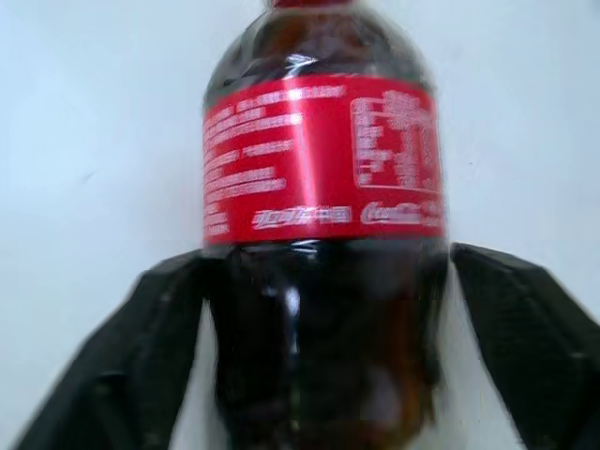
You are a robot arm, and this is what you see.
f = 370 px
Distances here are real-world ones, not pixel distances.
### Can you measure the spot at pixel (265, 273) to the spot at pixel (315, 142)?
Straight-line distance, the spot at pixel (265, 273) to the spot at pixel (315, 142): 1.1 inches.

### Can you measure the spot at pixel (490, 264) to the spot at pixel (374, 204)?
Straight-line distance, the spot at pixel (490, 264) to the spot at pixel (374, 204): 1.1 inches.

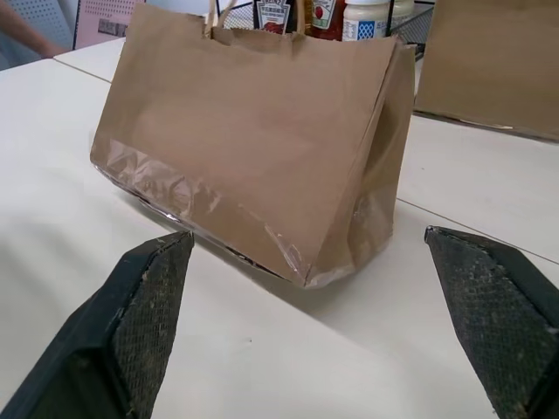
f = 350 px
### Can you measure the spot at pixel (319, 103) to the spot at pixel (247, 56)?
Straight-line distance, the spot at pixel (319, 103) to the spot at pixel (247, 56): 2.4 inches.

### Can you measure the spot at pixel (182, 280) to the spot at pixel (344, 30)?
Straight-line distance, the spot at pixel (182, 280) to the spot at pixel (344, 30): 19.3 inches.

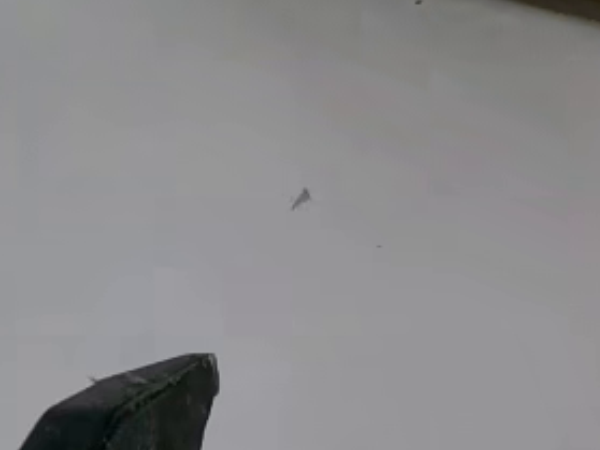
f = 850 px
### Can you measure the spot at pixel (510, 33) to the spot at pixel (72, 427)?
Straight-line distance, the spot at pixel (510, 33) to the spot at pixel (72, 427): 7.6 inches.

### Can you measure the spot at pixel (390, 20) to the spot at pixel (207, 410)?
Straight-line distance, the spot at pixel (390, 20) to the spot at pixel (207, 410): 6.8 inches.

